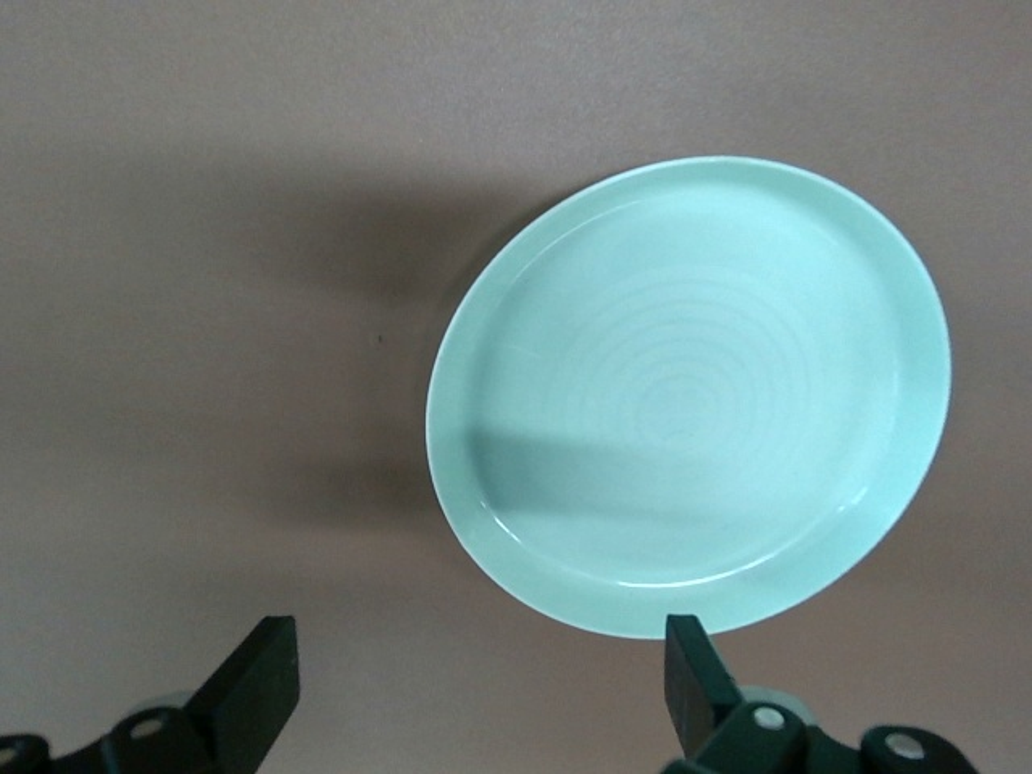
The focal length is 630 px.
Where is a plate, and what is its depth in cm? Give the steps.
Position in the image: (689, 382)
Edge pixels: (426, 425), (949, 368)
Size in the image = sqrt((949 - 426)**2 + (425 - 368)**2) = 526 px
Real size ~ 18.4 cm
Depth = focal length * real size / size in the image = 630 * 18.4 / 526 = 22.0 cm
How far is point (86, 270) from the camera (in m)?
0.206
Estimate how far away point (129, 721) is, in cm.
10.4
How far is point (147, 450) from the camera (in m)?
0.231
